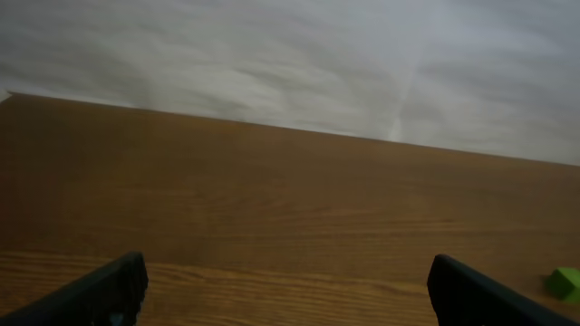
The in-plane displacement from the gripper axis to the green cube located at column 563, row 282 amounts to 305 mm to the right and 193 mm down.
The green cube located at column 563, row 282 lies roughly 405 mm from the fingertips.
